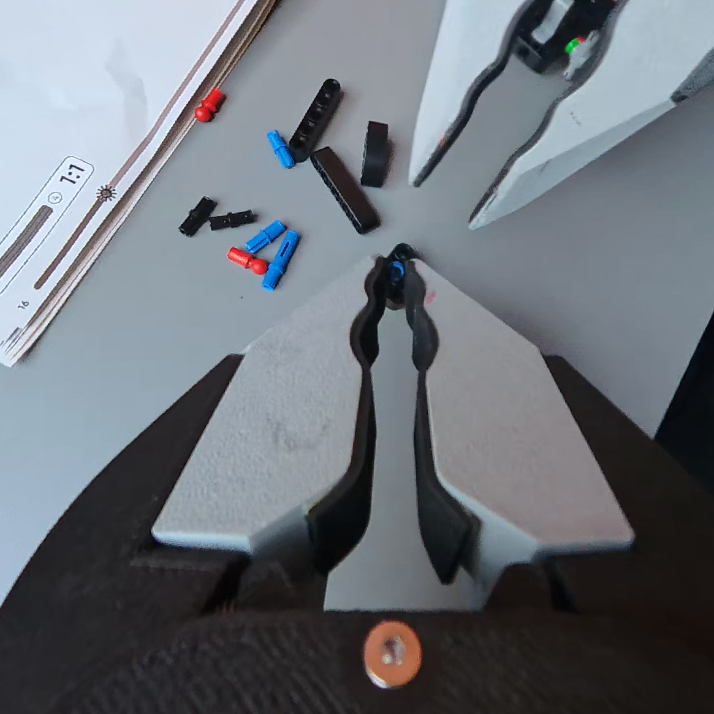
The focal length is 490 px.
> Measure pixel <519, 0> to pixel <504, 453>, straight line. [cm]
12
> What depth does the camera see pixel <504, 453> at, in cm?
8
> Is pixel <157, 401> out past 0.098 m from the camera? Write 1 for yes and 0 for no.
1
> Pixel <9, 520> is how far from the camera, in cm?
16
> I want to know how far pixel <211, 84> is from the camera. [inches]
8
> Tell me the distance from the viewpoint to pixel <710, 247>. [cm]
21
